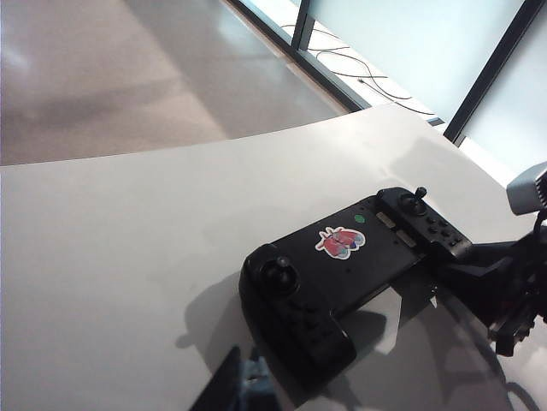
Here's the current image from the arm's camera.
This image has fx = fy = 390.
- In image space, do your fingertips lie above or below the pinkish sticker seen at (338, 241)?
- The fingertips appear below the pinkish sticker seen at (338, 241) in the picture.
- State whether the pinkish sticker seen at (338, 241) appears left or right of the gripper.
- Confirmed: right.
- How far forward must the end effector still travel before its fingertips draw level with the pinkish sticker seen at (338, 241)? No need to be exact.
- Around 22 cm to go.
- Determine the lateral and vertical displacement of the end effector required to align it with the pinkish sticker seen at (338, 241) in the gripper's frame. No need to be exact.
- Move the gripper 6 cm right and 11 cm down.
